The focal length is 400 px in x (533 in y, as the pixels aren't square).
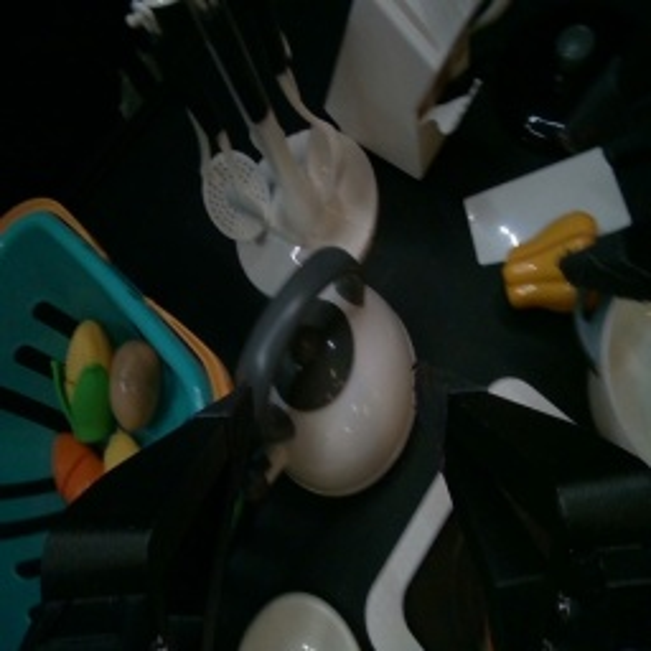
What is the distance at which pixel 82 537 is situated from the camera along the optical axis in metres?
0.07

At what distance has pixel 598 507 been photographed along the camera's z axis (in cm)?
7.2

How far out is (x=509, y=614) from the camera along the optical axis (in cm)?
9.9

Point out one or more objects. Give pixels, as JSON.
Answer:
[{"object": "white kettle", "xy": [331, 382]}]

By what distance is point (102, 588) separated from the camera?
69 mm

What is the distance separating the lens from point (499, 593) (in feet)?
0.33
